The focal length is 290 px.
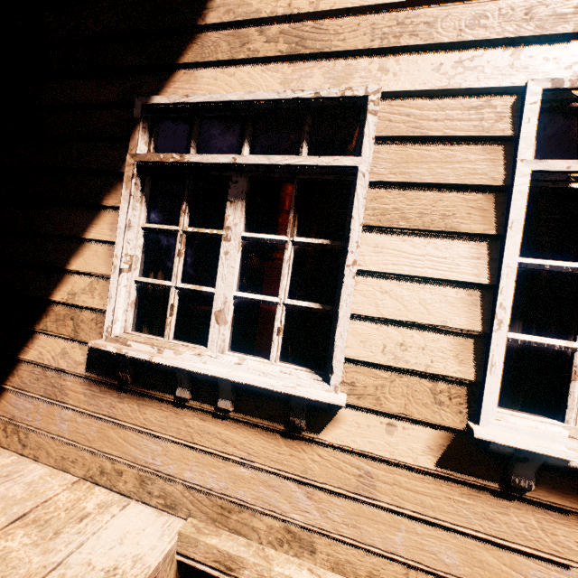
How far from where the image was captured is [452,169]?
130 cm

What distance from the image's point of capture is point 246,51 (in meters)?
1.58

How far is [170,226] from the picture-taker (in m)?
1.75

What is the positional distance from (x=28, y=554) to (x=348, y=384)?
1.65 metres

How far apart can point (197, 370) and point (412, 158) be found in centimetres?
148

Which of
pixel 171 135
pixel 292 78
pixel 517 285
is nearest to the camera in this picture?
pixel 517 285

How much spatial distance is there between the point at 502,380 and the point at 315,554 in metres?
1.24

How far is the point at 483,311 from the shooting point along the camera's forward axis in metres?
1.26

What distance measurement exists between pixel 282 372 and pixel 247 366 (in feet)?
0.62

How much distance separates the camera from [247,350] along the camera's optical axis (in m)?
5.58

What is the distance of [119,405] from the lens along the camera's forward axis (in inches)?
68.4

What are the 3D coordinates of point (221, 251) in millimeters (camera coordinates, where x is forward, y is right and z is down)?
(1631, -380, -212)

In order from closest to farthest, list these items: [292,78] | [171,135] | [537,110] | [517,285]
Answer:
[537,110], [517,285], [292,78], [171,135]

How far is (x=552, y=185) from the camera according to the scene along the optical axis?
1237 mm

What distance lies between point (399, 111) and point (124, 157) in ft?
5.22

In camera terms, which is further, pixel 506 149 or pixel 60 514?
pixel 60 514

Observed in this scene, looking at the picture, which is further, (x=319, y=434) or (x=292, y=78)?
(x=292, y=78)

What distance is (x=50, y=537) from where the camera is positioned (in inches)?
55.1

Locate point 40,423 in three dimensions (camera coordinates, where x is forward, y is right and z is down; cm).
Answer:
(189, -163, 88)

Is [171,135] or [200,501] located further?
[171,135]

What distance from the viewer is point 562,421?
1236 mm

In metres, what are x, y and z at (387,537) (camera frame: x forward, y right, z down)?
(1.33, 0.46, 1.15)

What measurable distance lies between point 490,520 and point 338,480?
0.64m
